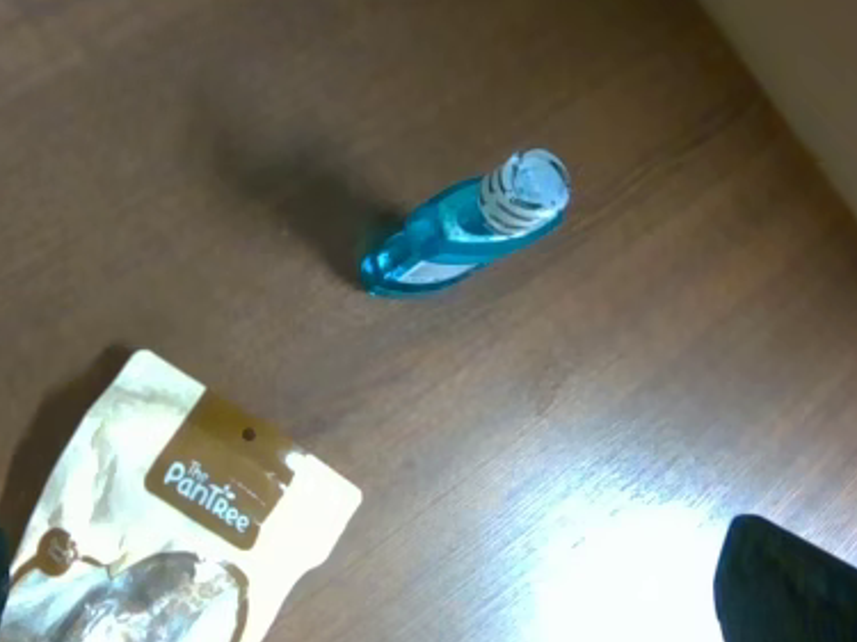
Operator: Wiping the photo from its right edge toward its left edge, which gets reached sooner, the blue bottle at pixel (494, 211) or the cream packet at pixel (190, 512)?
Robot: the blue bottle
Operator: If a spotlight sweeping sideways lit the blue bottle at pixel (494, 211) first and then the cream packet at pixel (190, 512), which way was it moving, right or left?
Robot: left
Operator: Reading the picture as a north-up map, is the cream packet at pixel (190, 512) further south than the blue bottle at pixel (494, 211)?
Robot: yes
